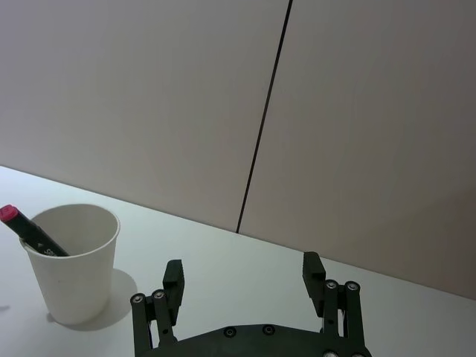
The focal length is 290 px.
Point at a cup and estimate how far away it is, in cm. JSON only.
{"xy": [73, 282], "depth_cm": 27.9}
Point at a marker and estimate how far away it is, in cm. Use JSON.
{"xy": [33, 236], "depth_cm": 26.6}
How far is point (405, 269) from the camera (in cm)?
48.3
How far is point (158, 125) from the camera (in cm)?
46.7
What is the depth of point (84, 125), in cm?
49.6
